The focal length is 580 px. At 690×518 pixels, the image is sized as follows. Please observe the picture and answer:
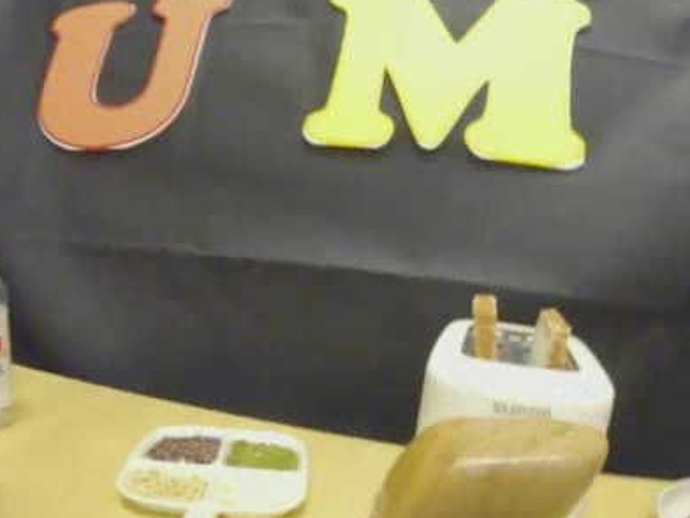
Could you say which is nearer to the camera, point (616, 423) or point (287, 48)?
point (616, 423)

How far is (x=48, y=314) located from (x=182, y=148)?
330 millimetres

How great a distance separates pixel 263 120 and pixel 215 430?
0.448 m

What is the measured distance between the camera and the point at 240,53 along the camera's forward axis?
736 mm

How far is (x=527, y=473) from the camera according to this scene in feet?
0.237

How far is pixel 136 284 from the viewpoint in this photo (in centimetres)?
74.4

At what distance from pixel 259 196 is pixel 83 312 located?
0.313 meters

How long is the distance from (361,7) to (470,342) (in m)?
0.573

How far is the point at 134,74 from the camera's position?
746 mm

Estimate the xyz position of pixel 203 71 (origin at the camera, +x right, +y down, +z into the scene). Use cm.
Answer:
(-19.7, -30.4, 73.9)

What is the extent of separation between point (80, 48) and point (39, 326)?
47.9 cm

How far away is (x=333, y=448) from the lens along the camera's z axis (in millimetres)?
551

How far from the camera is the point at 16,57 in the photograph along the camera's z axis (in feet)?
2.443

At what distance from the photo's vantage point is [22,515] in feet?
1.121

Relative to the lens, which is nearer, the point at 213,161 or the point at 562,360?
the point at 562,360

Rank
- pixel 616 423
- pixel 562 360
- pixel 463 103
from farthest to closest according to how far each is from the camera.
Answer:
pixel 463 103 > pixel 616 423 > pixel 562 360

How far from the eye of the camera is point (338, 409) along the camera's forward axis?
0.694m

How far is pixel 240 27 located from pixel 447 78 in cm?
30.0

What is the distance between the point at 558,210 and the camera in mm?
649

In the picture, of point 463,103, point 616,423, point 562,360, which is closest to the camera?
point 562,360

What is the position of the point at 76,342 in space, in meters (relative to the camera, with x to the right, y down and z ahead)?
(-0.392, 0.120, 0.751)

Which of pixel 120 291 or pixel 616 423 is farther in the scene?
pixel 120 291

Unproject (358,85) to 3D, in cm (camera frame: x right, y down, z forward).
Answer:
(1.4, -26.2, 71.9)
